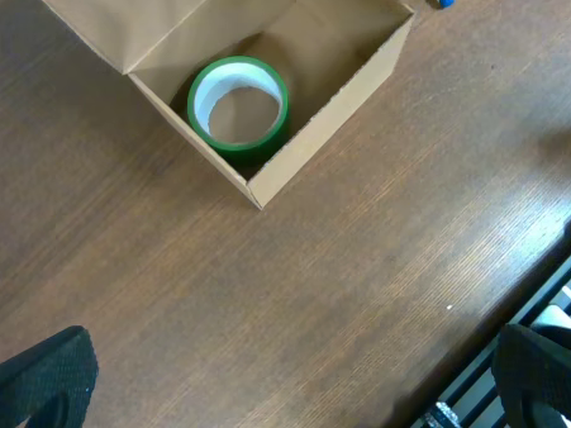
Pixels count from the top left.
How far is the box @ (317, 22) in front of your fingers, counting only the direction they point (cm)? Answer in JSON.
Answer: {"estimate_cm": 39.9}
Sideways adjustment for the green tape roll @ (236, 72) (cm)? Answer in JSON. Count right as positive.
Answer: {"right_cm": -5.9}
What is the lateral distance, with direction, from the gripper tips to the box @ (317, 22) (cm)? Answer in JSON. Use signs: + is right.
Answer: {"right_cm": 1.8}
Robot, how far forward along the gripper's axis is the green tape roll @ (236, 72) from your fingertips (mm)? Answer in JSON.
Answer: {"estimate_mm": 326}
